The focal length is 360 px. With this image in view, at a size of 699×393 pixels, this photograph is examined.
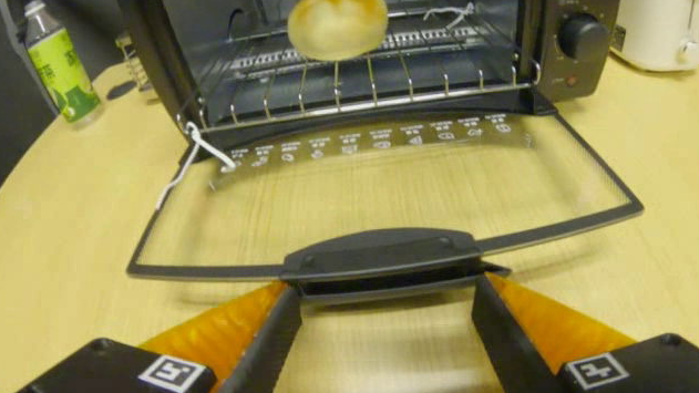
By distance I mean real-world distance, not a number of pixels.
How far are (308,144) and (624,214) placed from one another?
219 millimetres

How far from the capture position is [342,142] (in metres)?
0.269

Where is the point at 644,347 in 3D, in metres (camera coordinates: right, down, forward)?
(0.077, 0.052, 0.066)

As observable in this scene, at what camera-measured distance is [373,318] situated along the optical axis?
170 mm

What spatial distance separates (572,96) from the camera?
0.231m

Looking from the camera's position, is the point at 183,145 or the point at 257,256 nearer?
the point at 257,256

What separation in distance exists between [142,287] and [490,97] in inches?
11.23

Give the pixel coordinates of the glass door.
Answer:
(389, 200)

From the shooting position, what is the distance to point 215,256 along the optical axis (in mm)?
210

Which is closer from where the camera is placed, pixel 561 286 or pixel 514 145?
pixel 561 286

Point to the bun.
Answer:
[338,22]

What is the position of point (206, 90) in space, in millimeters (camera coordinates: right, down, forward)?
(-111, -89, 250)

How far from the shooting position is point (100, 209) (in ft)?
0.855

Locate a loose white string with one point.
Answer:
[223,157]

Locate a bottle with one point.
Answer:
[59, 64]

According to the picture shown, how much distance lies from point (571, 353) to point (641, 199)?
6.62 inches

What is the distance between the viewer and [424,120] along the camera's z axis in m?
0.270

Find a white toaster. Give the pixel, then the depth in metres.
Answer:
[666,4], 0.192 metres

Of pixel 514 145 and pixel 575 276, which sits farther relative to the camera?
pixel 514 145

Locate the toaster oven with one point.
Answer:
[378,7]

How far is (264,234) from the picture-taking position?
217mm

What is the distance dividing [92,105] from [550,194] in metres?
0.516

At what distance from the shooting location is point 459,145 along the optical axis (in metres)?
0.246
